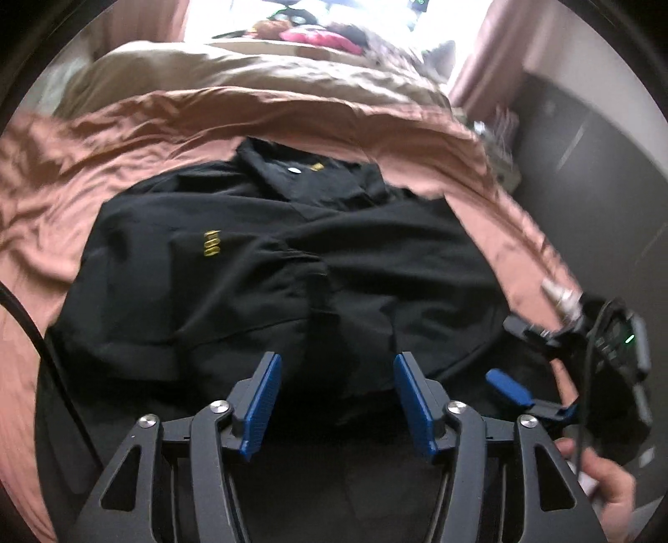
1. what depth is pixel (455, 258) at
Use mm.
304 millimetres
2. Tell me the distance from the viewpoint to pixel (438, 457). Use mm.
62 millimetres
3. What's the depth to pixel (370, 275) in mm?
261 millimetres
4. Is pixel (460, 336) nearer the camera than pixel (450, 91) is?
Yes
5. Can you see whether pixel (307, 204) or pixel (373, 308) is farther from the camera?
Pixel (307, 204)
